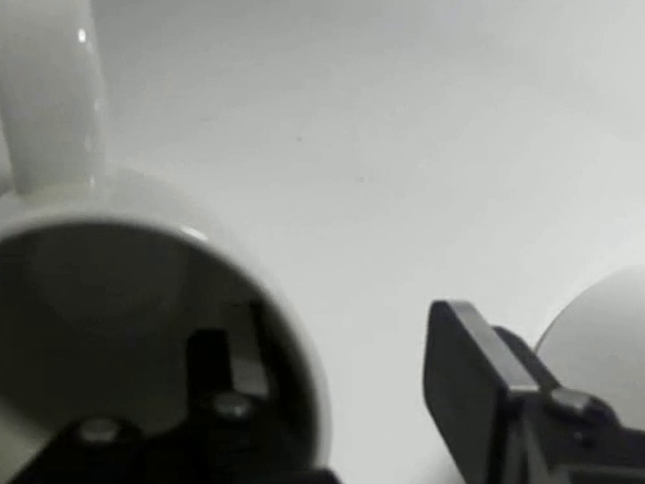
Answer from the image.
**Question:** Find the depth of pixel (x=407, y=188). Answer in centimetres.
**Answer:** 23.5 cm

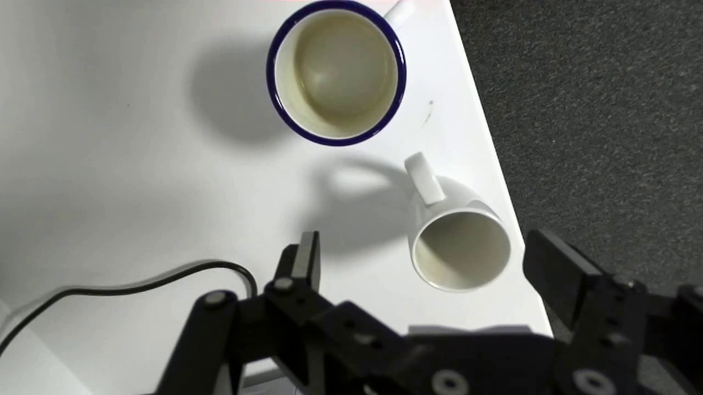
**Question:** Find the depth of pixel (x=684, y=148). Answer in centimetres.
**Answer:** 123.2 cm

